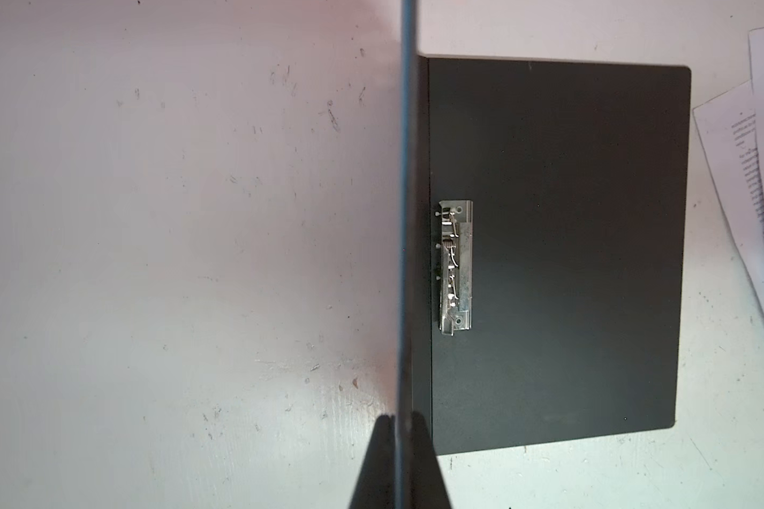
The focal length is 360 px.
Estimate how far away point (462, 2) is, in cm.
28.5
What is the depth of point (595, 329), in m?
0.322
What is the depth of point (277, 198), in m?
0.276
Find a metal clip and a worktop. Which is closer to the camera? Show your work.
Metal clip: pixel (456, 266), depth ≈ 29.9 cm
Worktop: pixel (124, 198), depth ≈ 26.2 cm
Comparison: 26.2 < 29.9
Closer: worktop
